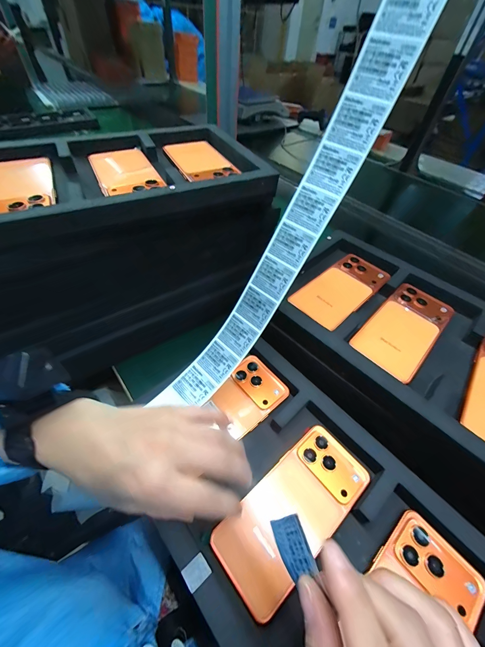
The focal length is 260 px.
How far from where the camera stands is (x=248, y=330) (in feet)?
0.948

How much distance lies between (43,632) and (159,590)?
0.233 metres

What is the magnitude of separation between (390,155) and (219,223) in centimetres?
146.8

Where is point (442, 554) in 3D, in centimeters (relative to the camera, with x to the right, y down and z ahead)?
(18.2, 21.0, 23.9)

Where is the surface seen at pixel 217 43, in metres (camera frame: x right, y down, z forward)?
(-0.040, -0.453, 0.426)

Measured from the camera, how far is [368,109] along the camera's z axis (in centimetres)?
21.8

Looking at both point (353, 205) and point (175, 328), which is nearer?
point (175, 328)

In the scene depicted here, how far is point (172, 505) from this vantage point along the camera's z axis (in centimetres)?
17.1

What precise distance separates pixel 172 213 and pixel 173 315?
177 mm

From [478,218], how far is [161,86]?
94.03 inches

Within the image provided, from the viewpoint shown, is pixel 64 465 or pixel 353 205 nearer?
pixel 64 465

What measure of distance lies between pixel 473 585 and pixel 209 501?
251 mm

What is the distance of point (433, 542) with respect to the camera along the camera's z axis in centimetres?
24.4

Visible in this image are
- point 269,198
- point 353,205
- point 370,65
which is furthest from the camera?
point 353,205

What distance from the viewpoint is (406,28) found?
193 mm

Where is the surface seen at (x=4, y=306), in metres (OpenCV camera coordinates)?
(-0.264, -0.019, 0.292)

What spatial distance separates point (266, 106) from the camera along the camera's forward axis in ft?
4.516

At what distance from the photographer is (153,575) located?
376mm

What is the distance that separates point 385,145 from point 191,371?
5.035 ft

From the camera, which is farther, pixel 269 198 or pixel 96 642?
pixel 269 198

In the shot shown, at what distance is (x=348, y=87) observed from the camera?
0.222 meters

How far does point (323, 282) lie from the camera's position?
384mm

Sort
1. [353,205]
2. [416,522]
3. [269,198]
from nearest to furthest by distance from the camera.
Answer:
[416,522] → [269,198] → [353,205]
